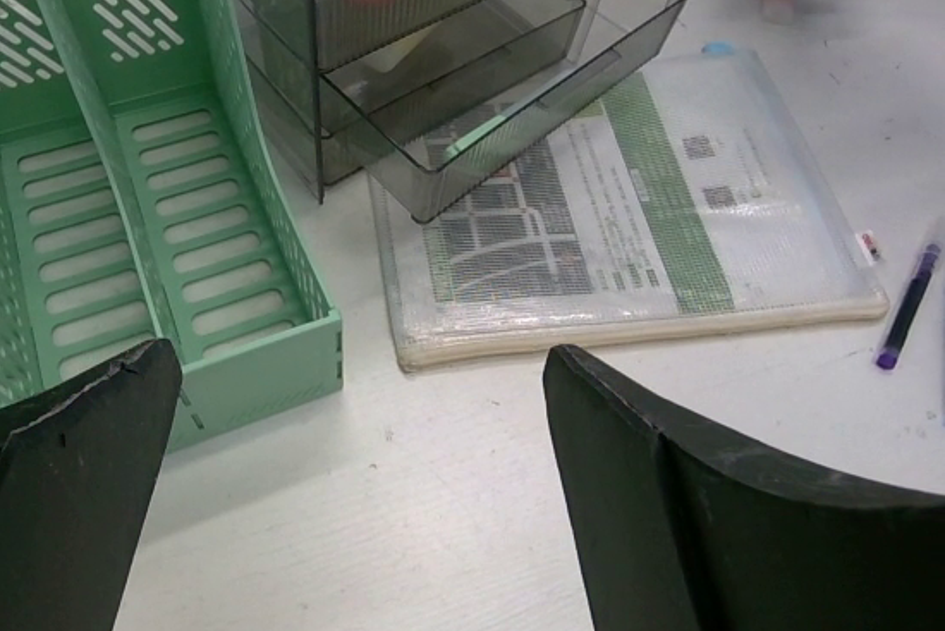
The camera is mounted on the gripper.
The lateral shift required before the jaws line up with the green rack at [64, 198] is 21.0 centimeters to the left.
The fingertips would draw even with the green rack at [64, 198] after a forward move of 24.5 centimeters.
